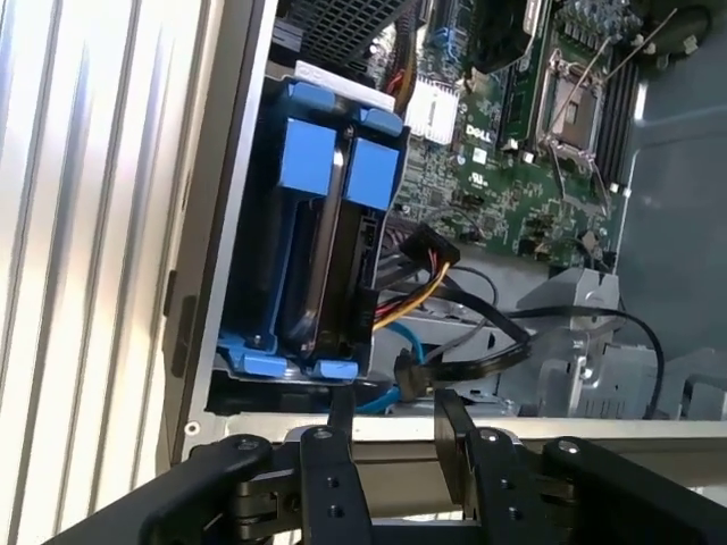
which is nearer, the surface at (683,199) or the surface at (365,386)
(A) the surface at (365,386)
(B) the surface at (683,199)
A
Taking depth into account, what's the distance between the surface at (365,386) and the disk located at (331,261)?
(A) 81 mm
(B) 57 mm
(C) 114 mm
B
Need depth of the disk located at (331,261) from the camera.
(A) 96 mm
(B) 25 mm
(C) 188 mm
(D) 49 mm
C
Estimate, in the real 3D scene, the distance from the surface at (707,516) to the surface at (683,199).
(A) 218 mm
(B) 113 mm
(C) 808 mm
(D) 419 mm
D
